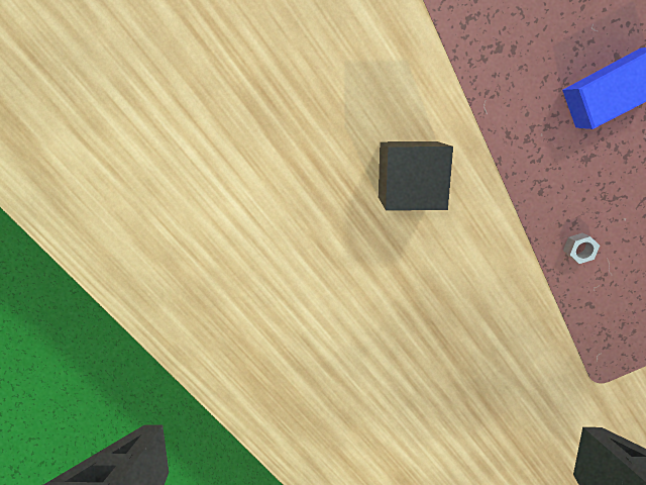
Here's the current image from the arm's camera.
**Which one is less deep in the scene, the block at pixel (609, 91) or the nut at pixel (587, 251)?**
block

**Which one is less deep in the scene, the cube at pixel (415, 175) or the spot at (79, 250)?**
cube at pixel (415, 175)

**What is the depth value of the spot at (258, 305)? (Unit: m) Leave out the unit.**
0.284

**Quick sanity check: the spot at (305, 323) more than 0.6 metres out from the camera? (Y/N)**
N

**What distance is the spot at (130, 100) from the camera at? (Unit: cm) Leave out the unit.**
24.4

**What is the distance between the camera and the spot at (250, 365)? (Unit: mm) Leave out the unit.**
299

